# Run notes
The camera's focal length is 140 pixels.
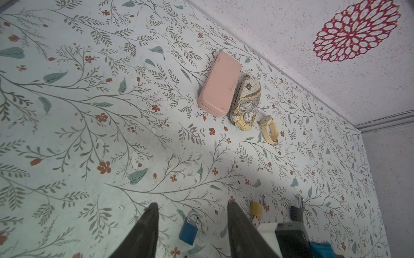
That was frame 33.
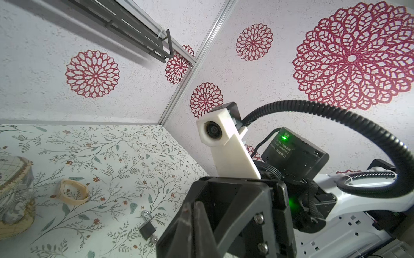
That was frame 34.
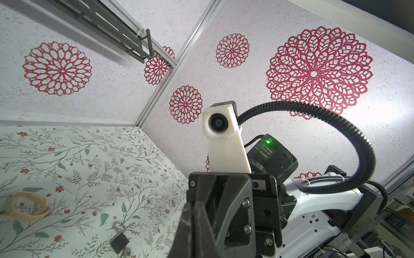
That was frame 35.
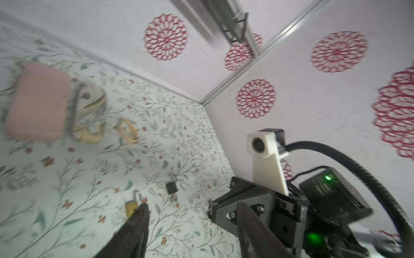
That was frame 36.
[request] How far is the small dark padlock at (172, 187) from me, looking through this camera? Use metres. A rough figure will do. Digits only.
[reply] 0.41
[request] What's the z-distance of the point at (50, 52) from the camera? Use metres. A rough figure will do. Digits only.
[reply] 0.36
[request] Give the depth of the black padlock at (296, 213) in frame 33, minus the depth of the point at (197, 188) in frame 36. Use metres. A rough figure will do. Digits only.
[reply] -0.17
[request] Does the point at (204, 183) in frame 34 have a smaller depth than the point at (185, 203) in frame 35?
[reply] Nope.
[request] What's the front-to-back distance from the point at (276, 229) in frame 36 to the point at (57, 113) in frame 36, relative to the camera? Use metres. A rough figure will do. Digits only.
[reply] 0.10
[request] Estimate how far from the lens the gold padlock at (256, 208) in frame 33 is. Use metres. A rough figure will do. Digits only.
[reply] 0.30
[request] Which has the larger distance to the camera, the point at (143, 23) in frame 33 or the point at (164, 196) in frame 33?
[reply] point at (143, 23) in frame 33
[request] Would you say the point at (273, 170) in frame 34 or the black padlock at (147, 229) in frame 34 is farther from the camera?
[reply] black padlock at (147, 229) in frame 34
